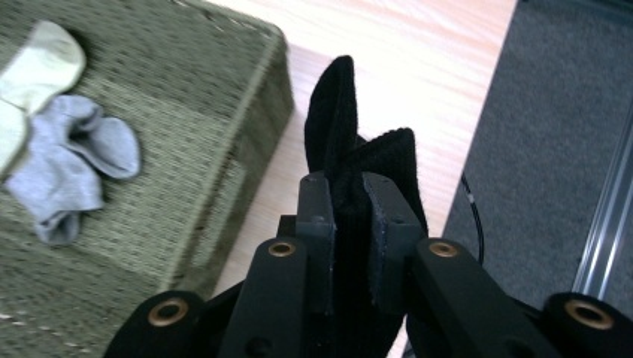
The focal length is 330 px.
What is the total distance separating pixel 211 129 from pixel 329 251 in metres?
0.278

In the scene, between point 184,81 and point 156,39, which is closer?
point 156,39

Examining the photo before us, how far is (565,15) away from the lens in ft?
3.345

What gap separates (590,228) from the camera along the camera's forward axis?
36.28 inches

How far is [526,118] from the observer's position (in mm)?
972

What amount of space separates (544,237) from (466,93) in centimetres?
82.2

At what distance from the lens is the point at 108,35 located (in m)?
0.330

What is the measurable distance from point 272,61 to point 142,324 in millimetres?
188

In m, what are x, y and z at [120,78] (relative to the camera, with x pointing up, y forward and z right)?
(0.105, 0.335, -0.203)

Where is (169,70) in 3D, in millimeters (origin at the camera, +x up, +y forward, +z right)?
(112, 335, -152)

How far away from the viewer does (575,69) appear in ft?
3.250

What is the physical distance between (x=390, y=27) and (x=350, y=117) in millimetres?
266

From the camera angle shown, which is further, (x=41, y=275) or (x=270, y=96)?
(x=41, y=275)

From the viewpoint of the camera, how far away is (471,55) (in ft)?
1.092

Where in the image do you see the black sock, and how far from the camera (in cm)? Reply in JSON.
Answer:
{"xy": [351, 149], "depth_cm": 13.1}

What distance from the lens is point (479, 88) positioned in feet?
1.075

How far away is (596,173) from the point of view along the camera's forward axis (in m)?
0.942

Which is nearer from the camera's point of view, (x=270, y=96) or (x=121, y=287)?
(x=270, y=96)
